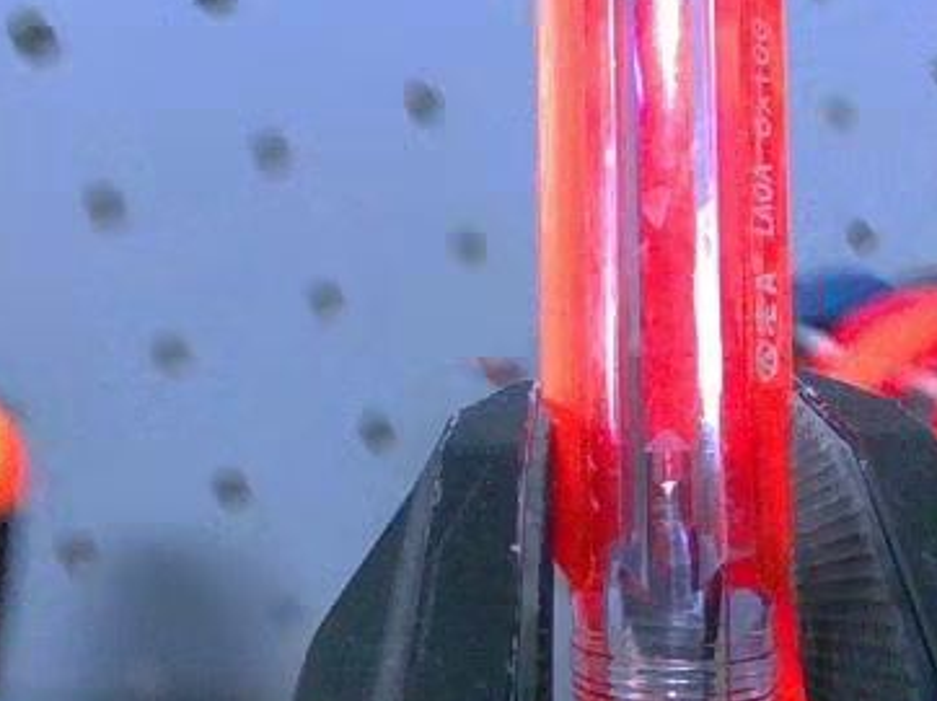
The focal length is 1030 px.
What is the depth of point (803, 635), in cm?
9.0
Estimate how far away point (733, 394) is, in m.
0.092
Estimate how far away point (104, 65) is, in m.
0.151
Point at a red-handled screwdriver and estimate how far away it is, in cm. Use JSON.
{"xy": [663, 319], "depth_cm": 9.1}
